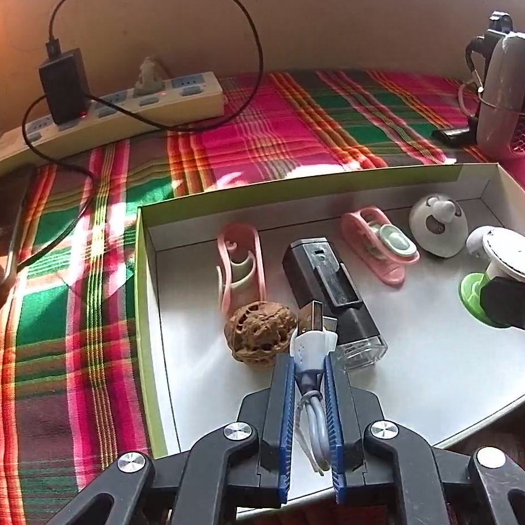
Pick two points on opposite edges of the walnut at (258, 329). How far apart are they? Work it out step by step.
Actual size ≈ 2.7 cm
Endpoints: (247, 364), (268, 302)
Apparent size = √((268 - 247)² + (364 - 302)²) = 65 px
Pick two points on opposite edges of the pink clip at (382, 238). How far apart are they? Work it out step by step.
Actual size ≈ 2.6 cm
Endpoints: (362, 259), (395, 226)
Apparent size = √((395 - 362)² + (259 - 226)²) = 47 px
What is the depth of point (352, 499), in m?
0.065
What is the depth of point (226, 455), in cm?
6.9
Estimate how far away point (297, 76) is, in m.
0.385
